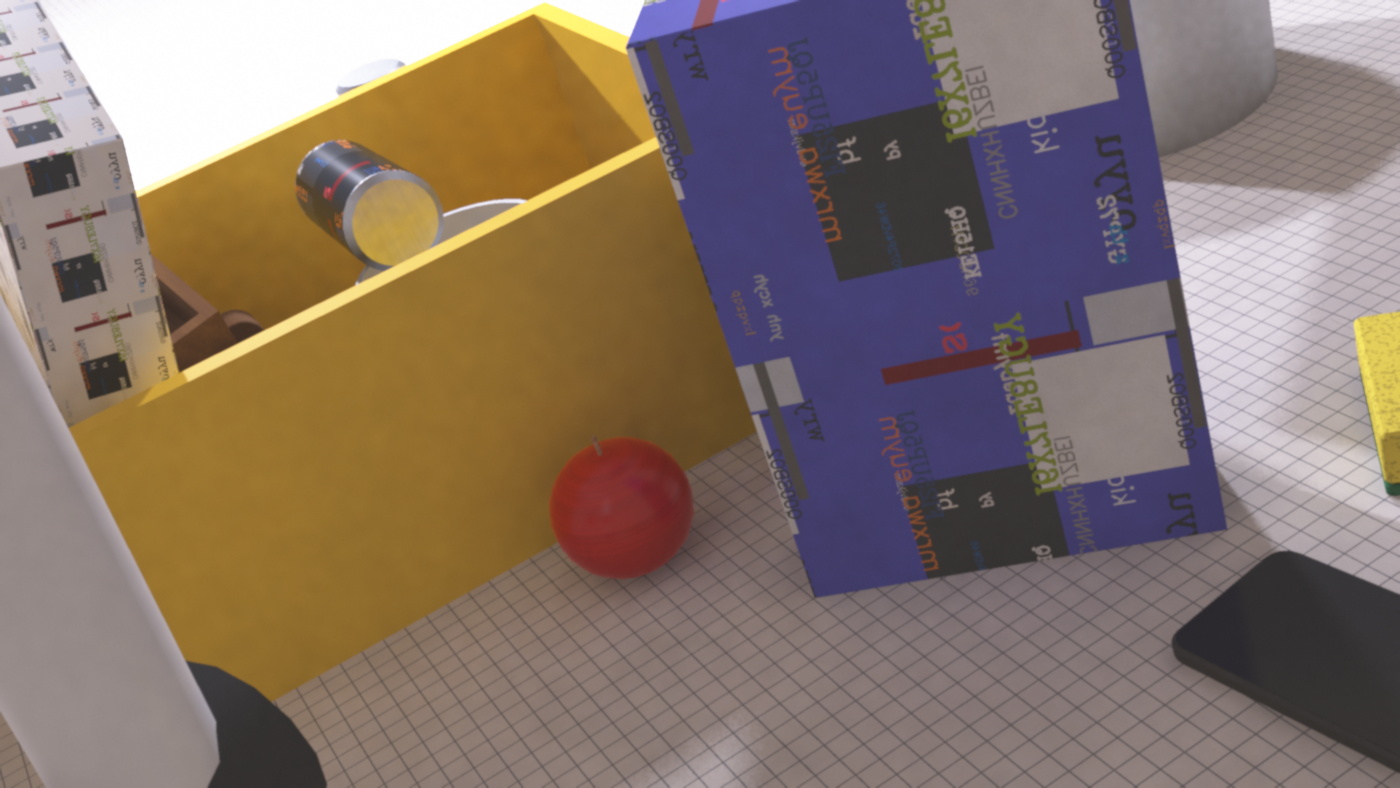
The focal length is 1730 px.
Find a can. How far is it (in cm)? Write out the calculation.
Location: (369, 203)
Endpoints: (338, 241), (399, 166)
Size in pixels = √((399 − 338)² + (241 − 166)²) = 97 px
Physical size ≈ 5.0 cm
Depth = focal length × physical size / size in pixels = 1730 × 5.0 / 97 = 89.2 cm
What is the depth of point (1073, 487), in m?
0.736
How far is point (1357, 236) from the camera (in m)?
0.903
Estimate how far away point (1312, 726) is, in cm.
63.0
